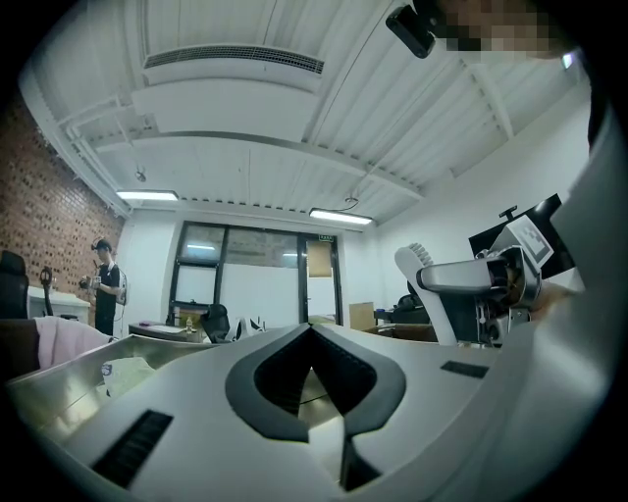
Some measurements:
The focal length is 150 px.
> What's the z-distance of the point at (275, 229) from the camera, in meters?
3.378 m
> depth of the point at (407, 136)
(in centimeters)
152.9 cm
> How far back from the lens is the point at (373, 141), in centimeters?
168.6 cm
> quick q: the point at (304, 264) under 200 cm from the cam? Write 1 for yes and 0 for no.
0
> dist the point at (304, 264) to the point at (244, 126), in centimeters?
280.3 cm
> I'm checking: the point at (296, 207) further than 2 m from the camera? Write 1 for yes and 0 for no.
1
